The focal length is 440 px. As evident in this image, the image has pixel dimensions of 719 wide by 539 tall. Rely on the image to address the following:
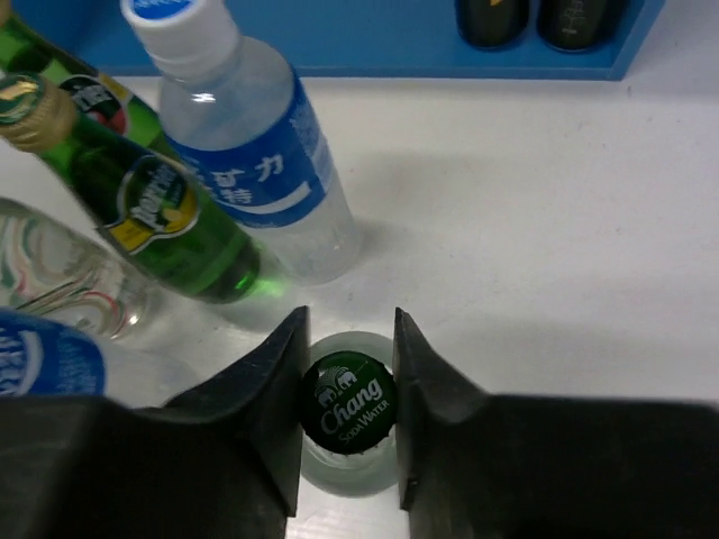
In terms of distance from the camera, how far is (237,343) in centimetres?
30.9

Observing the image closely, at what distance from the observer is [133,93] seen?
0.275m

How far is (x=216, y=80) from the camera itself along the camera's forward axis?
0.155 meters

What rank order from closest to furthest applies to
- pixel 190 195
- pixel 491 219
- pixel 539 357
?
pixel 190 195
pixel 539 357
pixel 491 219

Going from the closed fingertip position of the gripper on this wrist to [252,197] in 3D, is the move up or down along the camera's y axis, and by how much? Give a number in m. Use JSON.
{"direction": "up", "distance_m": 0.050}

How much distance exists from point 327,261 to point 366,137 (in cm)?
12.4

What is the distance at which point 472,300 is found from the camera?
0.980 feet

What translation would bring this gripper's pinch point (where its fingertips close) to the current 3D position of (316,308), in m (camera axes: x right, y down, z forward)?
(-0.032, 0.010, 0.161)

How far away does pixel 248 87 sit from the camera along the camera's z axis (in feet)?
0.529

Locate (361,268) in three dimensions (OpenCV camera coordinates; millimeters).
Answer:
(-5, 1, 316)

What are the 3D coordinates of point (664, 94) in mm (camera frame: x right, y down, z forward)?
(226, -132, 334)

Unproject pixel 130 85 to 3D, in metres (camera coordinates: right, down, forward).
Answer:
(-0.222, -0.169, 0.407)

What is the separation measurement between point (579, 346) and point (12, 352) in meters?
0.295

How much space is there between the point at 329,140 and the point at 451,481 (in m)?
0.333

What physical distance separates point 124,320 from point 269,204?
0.602ft

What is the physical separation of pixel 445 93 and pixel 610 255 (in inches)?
7.07

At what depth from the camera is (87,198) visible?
20.3 cm

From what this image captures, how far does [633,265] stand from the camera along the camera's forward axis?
29.2cm

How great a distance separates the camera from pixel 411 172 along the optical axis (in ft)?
1.110

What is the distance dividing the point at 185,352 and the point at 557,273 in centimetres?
26.4

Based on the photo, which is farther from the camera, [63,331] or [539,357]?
[539,357]

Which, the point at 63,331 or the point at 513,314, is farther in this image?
the point at 513,314

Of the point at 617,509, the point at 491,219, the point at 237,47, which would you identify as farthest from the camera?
the point at 491,219

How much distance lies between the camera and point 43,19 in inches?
15.37

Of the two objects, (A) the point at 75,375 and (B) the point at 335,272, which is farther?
(B) the point at 335,272

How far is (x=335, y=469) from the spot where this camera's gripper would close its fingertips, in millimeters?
46

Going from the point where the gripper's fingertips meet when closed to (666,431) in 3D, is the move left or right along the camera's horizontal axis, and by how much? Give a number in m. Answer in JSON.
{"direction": "right", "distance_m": 0.027}
